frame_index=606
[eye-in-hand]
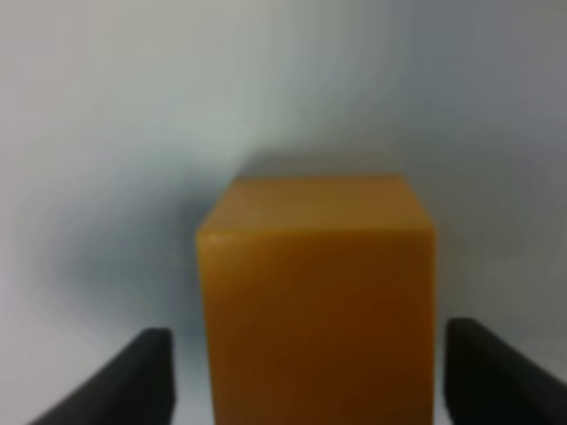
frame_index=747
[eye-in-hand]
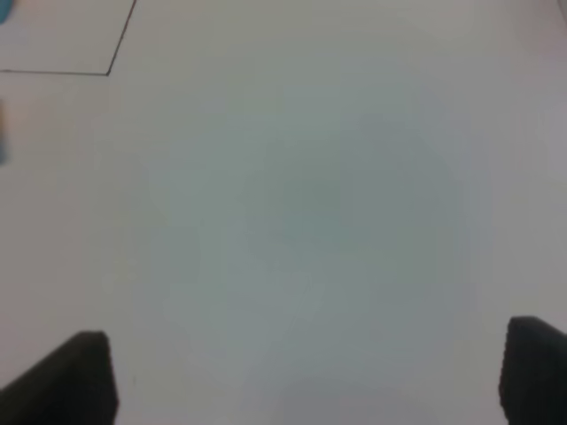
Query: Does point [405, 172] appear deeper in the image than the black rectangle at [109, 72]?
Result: No.
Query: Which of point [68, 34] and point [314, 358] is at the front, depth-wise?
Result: point [314, 358]
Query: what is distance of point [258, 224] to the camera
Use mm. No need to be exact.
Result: 399
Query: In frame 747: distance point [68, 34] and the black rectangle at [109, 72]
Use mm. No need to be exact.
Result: 82
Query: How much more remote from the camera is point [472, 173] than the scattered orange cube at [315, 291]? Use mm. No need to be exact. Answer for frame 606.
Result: 20
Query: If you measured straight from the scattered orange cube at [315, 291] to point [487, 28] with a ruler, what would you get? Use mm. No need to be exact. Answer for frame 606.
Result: 66
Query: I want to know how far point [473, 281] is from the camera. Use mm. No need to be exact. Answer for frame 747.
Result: 371
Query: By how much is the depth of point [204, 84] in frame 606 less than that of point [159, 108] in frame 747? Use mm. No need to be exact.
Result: 359
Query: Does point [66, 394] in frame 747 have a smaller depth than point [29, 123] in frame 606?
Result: Yes.
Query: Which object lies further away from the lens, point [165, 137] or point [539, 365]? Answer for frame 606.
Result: point [165, 137]
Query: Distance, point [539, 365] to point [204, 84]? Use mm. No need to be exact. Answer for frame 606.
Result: 92
